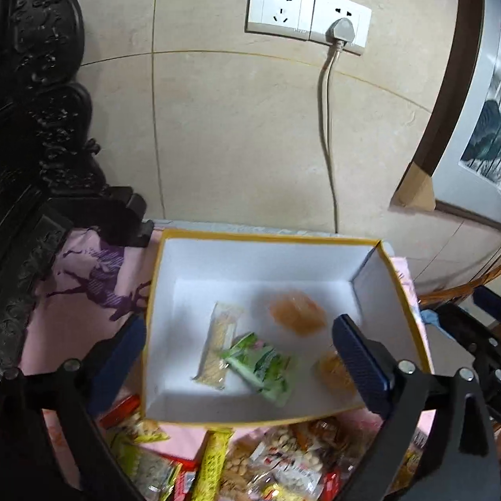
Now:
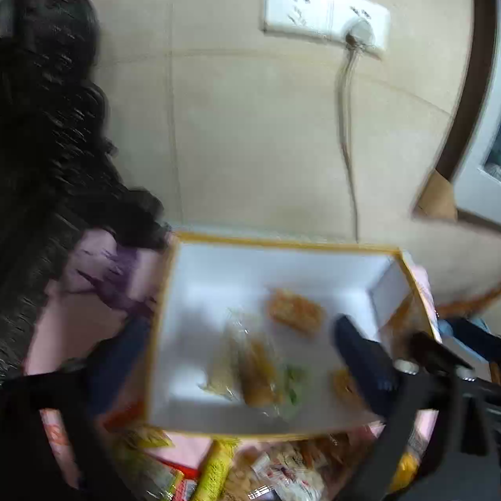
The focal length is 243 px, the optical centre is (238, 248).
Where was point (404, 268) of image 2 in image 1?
[385, 258]
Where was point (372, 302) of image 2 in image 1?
[353, 290]
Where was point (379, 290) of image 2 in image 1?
[360, 279]
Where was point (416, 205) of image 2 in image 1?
[395, 198]
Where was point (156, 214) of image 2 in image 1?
[139, 212]
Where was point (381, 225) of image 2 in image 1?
[361, 216]
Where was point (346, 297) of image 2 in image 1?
[329, 286]
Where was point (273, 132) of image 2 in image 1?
[254, 129]
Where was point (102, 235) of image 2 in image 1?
[87, 235]
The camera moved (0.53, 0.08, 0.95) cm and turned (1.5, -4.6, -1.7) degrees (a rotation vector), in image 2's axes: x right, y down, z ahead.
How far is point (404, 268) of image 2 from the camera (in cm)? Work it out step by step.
In image 1: (385, 258)
Lens distortion: too large to triangulate
Estimated depth ≈ 28.3 cm
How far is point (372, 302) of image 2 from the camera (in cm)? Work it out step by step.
In image 1: (353, 290)
Lens distortion: too large to triangulate
Estimated depth ≈ 37.1 cm
